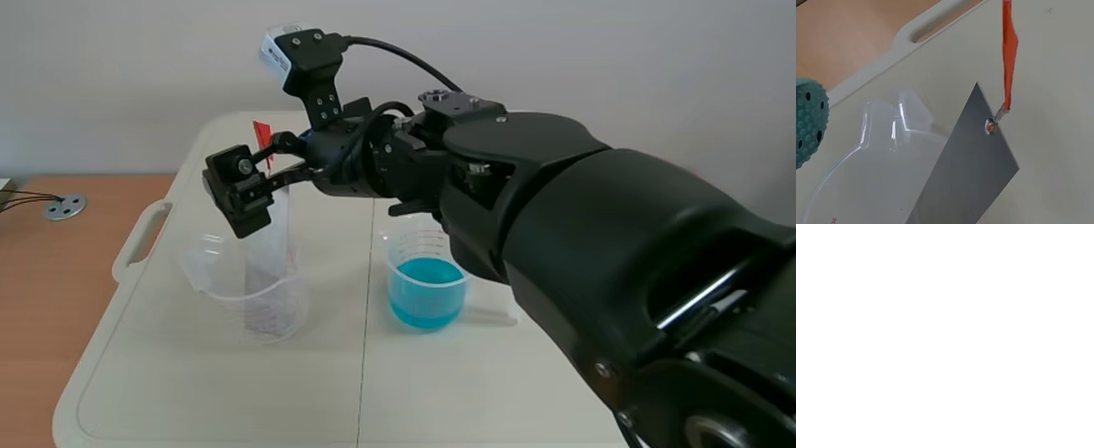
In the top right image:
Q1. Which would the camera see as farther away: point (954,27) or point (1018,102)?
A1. Point (954,27), I'd say.

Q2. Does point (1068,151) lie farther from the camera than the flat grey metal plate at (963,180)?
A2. yes

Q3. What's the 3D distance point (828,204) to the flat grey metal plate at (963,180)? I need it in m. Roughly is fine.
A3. Roughly 0.09 m in a straight line.

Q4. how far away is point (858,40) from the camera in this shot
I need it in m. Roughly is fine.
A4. Its depth is about 0.66 m.

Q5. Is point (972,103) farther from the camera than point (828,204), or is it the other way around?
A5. It would be point (828,204).

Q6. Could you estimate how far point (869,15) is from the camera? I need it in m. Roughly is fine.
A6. That's 0.68 m.

